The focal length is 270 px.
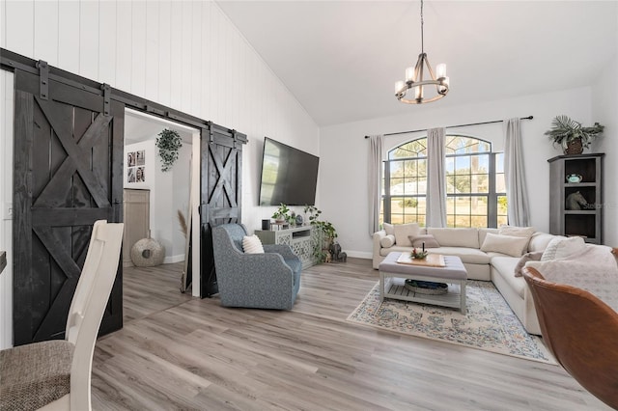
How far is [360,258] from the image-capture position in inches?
236

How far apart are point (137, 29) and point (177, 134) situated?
266 cm

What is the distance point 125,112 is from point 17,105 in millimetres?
832

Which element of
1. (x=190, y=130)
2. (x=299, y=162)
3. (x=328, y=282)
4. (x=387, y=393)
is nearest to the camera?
(x=387, y=393)

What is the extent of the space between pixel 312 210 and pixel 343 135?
6.14 ft

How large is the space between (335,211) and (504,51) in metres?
3.99

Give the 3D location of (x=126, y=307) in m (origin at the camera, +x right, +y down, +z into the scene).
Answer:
(-2.03, 1.13, 3.04)

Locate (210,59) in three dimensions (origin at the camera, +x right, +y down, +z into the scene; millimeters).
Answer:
(-1277, -1888, 3533)

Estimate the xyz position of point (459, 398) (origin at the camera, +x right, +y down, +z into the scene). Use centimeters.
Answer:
(88, 113, 160)

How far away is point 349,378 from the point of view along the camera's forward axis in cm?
180

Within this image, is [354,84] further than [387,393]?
Yes

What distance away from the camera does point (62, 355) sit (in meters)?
0.99

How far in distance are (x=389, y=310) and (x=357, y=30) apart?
11.8 feet

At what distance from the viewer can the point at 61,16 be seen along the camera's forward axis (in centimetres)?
214

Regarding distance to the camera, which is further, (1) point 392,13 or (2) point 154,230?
(2) point 154,230

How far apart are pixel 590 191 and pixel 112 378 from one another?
624 cm

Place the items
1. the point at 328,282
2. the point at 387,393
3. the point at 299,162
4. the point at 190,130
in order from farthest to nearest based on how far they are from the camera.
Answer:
the point at 299,162 → the point at 328,282 → the point at 190,130 → the point at 387,393

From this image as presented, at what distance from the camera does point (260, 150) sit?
451 cm

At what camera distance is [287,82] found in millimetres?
5059

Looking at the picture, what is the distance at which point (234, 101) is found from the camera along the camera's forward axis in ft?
13.0

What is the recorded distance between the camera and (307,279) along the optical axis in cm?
427

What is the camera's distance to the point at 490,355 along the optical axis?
2.08 m
